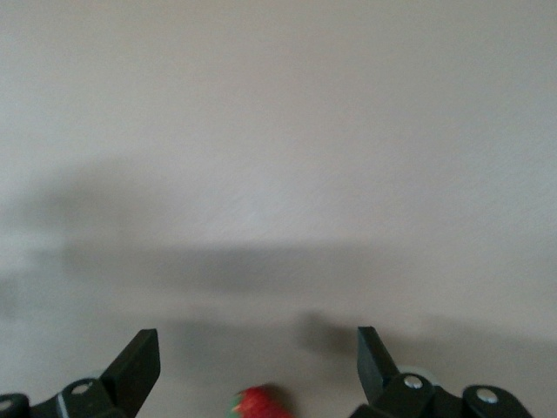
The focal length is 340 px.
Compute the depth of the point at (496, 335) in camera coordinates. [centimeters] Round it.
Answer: ~17cm
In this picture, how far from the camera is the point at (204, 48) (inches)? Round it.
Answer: ~10in
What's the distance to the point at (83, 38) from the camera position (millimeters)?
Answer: ~319mm
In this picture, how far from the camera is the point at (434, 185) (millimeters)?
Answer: ~192mm
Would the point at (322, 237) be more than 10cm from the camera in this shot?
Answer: Yes
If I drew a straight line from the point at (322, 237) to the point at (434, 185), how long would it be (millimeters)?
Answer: ~73mm
